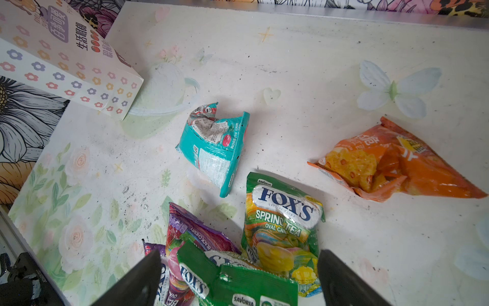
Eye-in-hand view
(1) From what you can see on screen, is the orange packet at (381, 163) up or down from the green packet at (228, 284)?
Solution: up
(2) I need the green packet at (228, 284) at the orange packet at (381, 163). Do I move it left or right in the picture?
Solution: right
